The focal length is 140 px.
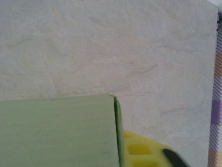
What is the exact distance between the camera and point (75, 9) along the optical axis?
0.877 ft

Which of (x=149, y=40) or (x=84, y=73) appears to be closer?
(x=84, y=73)

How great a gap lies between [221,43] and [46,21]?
542 mm

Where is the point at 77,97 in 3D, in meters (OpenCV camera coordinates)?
(-0.061, 0.025, 0.262)

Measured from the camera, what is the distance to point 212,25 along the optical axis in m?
0.44

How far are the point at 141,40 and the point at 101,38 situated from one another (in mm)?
102

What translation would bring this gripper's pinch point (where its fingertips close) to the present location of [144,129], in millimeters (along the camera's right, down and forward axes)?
(83, 75, 235)

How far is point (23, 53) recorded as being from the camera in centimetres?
23.1

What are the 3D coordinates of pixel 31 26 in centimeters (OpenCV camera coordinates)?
(-13.6, -10.1, 23.7)

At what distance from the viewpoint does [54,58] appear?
25.1 centimetres

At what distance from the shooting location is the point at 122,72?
307 mm

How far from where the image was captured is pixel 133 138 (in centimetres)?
7.5

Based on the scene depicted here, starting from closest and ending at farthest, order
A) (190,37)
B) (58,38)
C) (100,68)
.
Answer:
(58,38), (100,68), (190,37)

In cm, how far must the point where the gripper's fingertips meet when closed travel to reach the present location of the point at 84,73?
19.5

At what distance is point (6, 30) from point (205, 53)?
0.52 metres

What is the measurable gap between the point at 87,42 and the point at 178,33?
10.44 inches

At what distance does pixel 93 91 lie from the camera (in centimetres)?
27.9

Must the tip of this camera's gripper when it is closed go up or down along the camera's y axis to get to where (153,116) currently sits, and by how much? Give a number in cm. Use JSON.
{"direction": "down", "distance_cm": 4.6}

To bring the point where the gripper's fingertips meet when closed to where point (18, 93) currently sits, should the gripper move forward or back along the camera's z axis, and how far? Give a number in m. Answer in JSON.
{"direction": "forward", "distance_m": 0.134}

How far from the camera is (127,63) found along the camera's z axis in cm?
31.2

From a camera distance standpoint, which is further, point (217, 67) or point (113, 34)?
point (217, 67)

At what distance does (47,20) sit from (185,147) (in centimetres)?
46.4

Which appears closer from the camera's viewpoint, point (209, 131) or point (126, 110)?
point (126, 110)

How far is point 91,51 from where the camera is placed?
0.916 feet

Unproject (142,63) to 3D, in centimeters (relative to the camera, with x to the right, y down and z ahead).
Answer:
(8.0, -4.8, 32.9)

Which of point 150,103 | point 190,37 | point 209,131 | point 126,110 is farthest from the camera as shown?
point 209,131

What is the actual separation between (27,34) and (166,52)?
31.9cm
